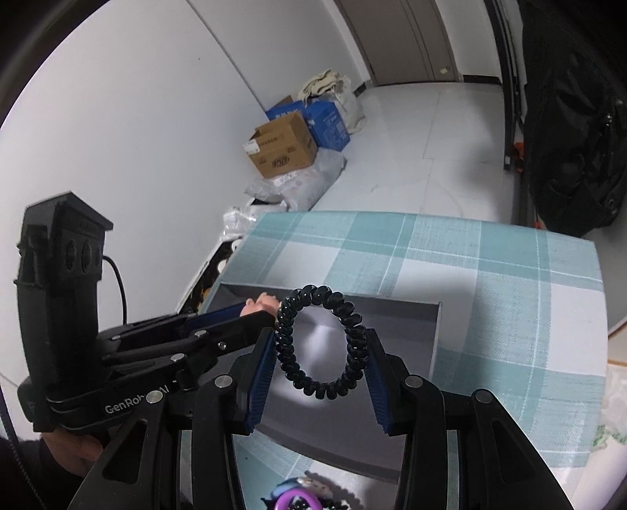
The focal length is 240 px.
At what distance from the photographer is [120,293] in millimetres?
689

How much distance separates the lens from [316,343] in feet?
0.65

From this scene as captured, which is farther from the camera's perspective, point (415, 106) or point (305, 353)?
point (415, 106)

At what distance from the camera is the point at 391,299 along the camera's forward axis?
0.13 meters

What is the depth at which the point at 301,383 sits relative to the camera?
10.7cm

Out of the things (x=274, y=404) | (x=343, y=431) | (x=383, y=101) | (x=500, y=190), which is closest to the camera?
(x=343, y=431)

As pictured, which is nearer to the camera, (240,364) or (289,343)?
(240,364)

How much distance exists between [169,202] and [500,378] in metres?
1.05

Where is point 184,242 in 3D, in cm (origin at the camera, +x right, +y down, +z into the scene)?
(-56.7, -12.6, 89.8)

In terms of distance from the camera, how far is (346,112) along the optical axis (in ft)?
3.83

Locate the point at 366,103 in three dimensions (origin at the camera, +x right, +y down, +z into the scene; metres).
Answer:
(0.370, -1.339, 1.559)

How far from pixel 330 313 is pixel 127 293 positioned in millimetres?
925

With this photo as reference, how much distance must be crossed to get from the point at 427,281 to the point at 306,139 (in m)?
0.98

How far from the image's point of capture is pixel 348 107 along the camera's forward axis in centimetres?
116.9

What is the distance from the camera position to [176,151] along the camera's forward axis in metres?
0.76

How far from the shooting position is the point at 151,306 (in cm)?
81.3

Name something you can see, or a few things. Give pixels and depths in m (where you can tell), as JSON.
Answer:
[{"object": "black spiral hair tie", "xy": [319, 341]}, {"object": "grey box", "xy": [415, 314], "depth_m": 0.135}]

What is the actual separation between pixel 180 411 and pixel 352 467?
89 mm
